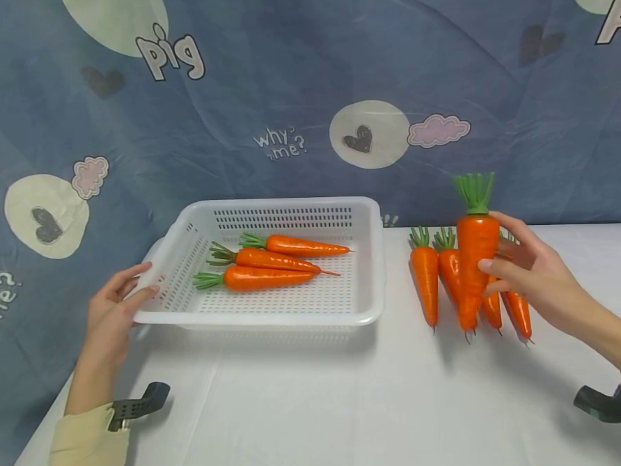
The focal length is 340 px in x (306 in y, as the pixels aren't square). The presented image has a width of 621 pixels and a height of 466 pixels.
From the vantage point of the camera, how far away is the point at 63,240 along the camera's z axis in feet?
1.65

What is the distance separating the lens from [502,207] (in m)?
0.61

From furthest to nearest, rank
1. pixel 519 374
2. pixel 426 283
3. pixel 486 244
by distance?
pixel 426 283, pixel 519 374, pixel 486 244

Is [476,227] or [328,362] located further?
[328,362]

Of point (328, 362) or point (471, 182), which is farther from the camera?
point (328, 362)

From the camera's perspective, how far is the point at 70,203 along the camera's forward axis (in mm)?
513

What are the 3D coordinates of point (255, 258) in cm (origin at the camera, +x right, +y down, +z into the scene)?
(-9.3, 4.8, 58.6)

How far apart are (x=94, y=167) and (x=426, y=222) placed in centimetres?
59.3

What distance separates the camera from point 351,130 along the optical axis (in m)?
0.52

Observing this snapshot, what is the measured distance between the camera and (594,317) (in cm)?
30.2

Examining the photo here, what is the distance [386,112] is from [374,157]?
8.6 centimetres

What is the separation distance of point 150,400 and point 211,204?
1.148 ft

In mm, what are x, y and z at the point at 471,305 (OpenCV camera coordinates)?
(183, 92, 371)

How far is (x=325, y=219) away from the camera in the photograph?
0.61 m

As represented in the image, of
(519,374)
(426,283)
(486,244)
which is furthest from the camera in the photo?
(426,283)

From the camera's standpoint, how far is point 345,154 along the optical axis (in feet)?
1.83

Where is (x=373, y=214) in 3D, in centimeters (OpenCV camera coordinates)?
(10.4, -3.3, 54.5)

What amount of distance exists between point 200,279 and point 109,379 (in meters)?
0.20

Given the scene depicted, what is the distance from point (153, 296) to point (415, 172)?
46.3cm

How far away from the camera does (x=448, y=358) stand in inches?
17.93

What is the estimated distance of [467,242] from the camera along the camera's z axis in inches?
14.37

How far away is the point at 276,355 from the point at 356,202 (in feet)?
1.01

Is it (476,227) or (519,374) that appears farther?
(519,374)
